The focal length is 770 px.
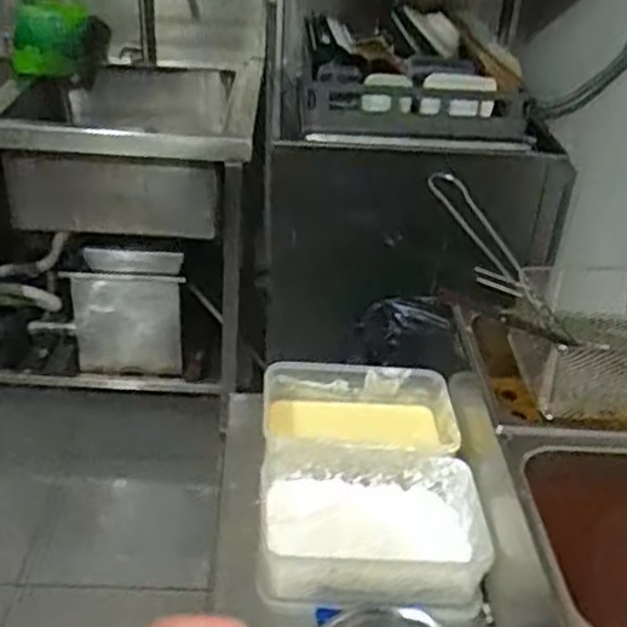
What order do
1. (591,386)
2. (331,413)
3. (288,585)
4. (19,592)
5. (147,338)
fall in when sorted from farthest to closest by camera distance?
(147,338) → (19,592) → (331,413) → (591,386) → (288,585)

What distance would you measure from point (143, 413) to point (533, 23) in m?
1.514

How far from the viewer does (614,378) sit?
909 millimetres

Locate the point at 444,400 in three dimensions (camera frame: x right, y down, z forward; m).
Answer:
(0.183, 0.120, 1.082)

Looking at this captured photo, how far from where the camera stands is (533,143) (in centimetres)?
170.5

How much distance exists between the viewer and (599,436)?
34.61 inches

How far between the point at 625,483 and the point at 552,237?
1074mm

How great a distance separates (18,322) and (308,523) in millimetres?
1441

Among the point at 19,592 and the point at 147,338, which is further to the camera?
the point at 147,338

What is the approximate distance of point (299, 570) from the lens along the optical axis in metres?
0.820

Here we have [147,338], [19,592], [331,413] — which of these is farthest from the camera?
[147,338]

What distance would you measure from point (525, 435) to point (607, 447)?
0.319ft

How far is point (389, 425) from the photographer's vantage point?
3.636 ft

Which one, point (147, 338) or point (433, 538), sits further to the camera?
point (147, 338)

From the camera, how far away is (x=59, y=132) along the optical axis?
1.696m

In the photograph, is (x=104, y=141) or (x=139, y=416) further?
(x=139, y=416)

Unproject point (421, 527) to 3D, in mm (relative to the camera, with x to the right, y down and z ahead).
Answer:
(156, 307, 1122)

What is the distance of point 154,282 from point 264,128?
46.5 centimetres

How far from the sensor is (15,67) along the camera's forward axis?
237.4 cm

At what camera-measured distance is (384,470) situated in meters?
0.956

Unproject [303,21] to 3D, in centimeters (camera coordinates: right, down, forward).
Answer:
(-3.1, -89.2, 233.2)

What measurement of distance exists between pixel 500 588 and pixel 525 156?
1.090 m

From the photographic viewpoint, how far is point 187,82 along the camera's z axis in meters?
2.409
